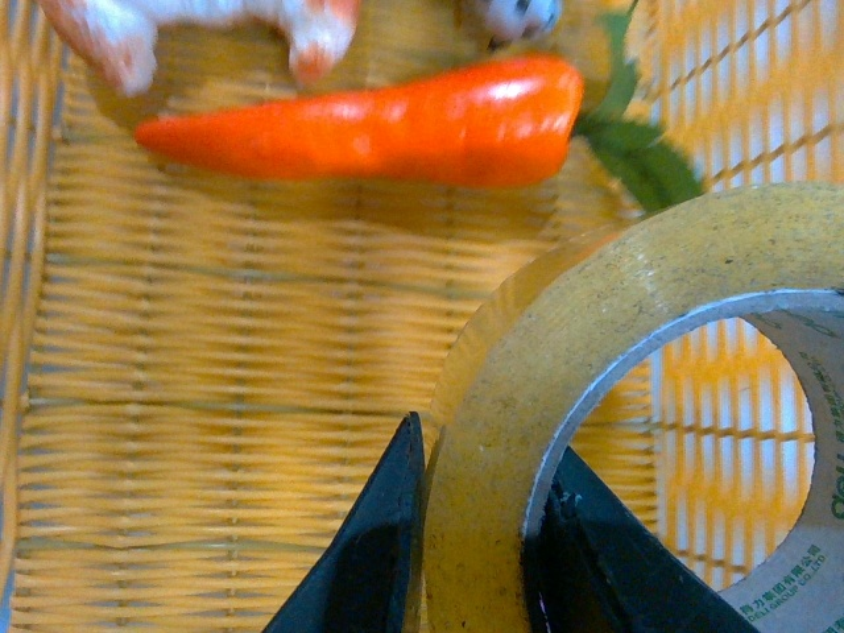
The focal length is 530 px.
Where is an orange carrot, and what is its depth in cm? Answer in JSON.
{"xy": [384, 121], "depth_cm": 16.1}
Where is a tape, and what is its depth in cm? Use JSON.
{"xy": [594, 318], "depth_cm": 7.3}
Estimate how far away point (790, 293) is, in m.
0.074
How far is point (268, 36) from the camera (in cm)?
18.5
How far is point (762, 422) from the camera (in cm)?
16.5
